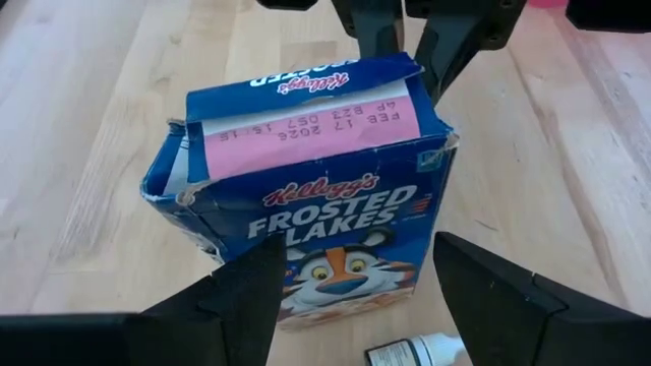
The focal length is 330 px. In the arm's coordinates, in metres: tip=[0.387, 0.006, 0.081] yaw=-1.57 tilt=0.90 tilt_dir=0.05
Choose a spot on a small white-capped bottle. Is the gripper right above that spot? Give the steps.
Small white-capped bottle: at (430, 350)
Spot straight below the gripper: (358, 243)
Gap right in the picture ≈ 0.033 m
Gap up in the picture ≈ -0.026 m
Picture right, in the arm's axes = (cos(yaw), sin(yaw)) = (cos(-1.57), sin(-1.57)) = (0.001, -1.000)
Picture up, in the arm's axes = (-sin(yaw), cos(yaw)) = (1.000, 0.001)
Move = gap right * picture right + gap up * picture up = 0.033 * (0.001, -1.000) + (-0.026) * (1.000, 0.001) = (-0.026, -0.033) m
Goal = tip + move = (0.387, 0.006) + (-0.026, -0.033) = (0.361, -0.027) m
Length of the move = sqrt((-0.026)^2 + (-0.033)^2) = 0.042 m
Lined up (within 0.02 m)? 0.042 >= 0.02, so no
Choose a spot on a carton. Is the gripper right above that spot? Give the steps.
Carton: at (306, 154)
Spot straight below the gripper: (358, 243)
Gap right in the picture ≈ -0.013 m
Gap up in the picture ≈ 0.006 m
Picture right, in the arm's axes = (cos(yaw), sin(yaw)) = (cos(-1.57), sin(-1.57)) = (0.001, -1.000)
Picture up, in the arm's axes = (-sin(yaw), cos(yaw)) = (1.000, 0.001)
Move = gap right * picture right + gap up * picture up = -0.013 * (0.001, -1.000) + 0.006 * (1.000, 0.001) = (0.006, 0.013) m
Goal = tip + move = (0.387, 0.006) + (0.006, 0.013) = (0.393, 0.019) m
Length of the move = sqrt(0.006^2 + 0.013^2) = 0.014 m
Lined up (within 0.02 m)? 0.014 < 0.02, so yes
